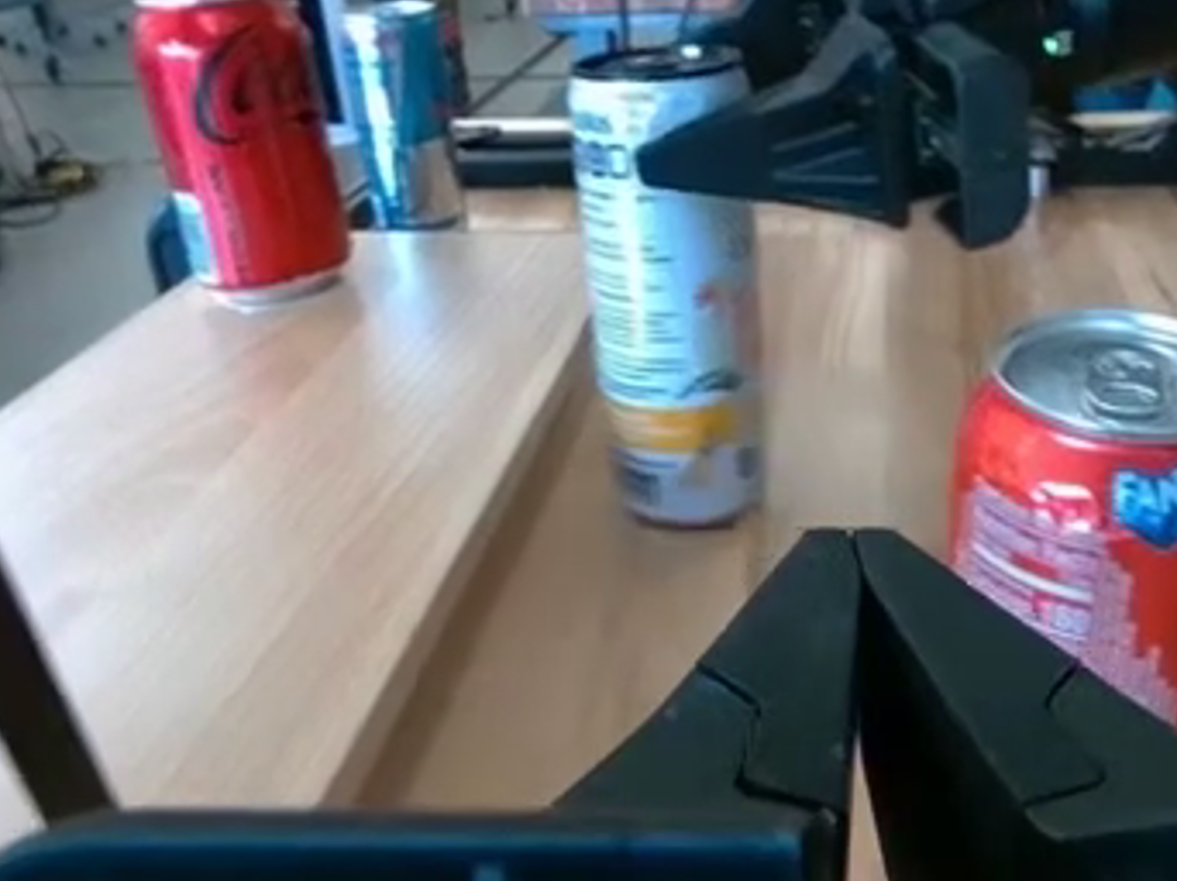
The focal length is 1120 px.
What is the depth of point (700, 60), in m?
0.350
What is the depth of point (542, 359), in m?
0.421
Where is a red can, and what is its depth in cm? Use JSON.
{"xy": [1116, 466], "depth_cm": 20.5}
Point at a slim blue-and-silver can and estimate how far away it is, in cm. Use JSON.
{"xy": [390, 56], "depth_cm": 60.4}
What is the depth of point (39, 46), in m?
4.367
